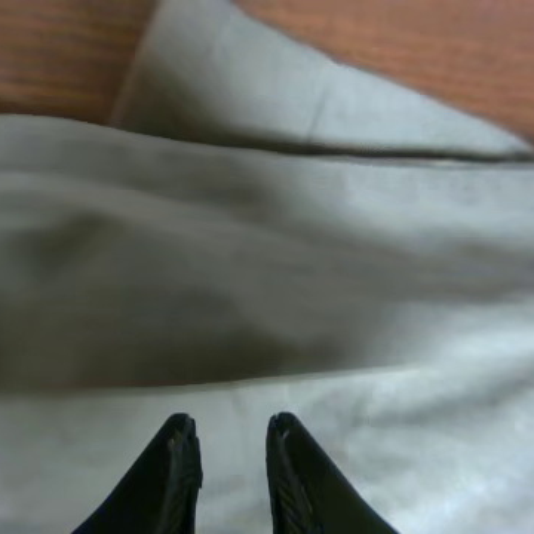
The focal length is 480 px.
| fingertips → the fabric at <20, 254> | 84 mm |
